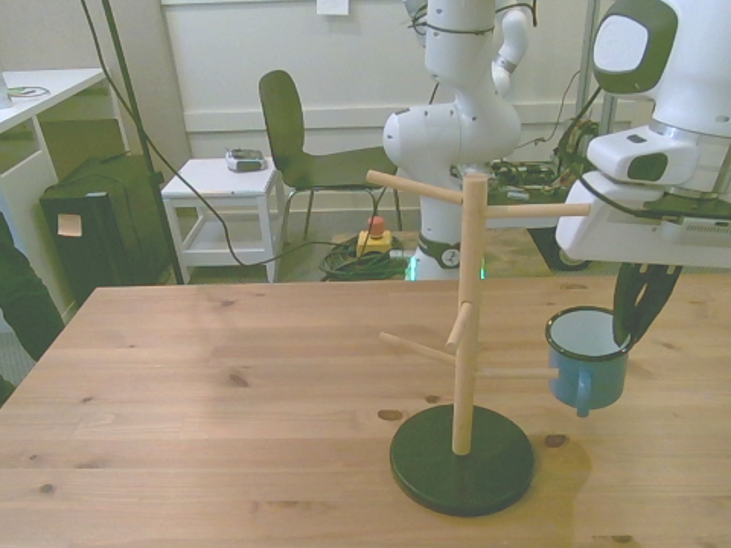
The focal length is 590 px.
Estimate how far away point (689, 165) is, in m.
0.49
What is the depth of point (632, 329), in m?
0.61
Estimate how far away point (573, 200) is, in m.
0.54
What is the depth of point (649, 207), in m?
0.53
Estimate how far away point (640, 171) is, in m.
0.49
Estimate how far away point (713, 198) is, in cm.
51.4
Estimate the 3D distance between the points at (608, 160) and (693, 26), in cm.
11.5
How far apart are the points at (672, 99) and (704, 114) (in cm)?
3.2
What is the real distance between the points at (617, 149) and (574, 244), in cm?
8.8
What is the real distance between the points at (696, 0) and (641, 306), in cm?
27.1
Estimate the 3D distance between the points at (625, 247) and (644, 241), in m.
0.02
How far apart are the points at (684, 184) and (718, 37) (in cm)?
11.2
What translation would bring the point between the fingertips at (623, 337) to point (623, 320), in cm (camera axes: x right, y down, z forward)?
-1.1, -1.7, -2.4
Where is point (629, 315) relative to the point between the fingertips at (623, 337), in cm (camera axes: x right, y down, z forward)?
-0.6, -2.2, -2.7
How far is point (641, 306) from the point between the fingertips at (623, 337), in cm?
4.1
